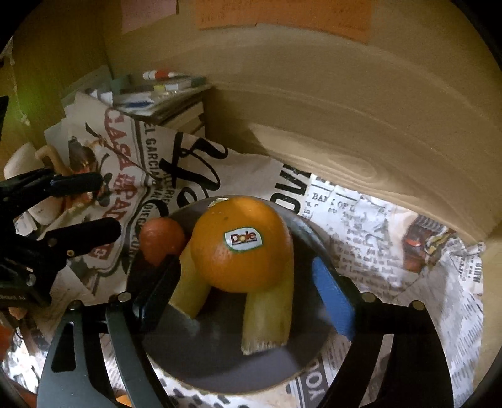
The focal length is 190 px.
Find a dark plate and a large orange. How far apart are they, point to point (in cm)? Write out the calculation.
Dark plate: at (199, 351), depth ≈ 12.5 cm
Large orange: at (241, 243), depth ≈ 10.2 cm
Difference in the image plane ≈ 10.7 cm
Depth difference = 12.5 − 10.2 = 2.3 cm
Straight-line distance = √(difference in the image plane² + depth difference²) = √(10.7² + 2.3²) = 10.9 cm
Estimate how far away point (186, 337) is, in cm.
13.3
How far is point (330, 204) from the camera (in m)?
0.244
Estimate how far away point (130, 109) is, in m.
0.170
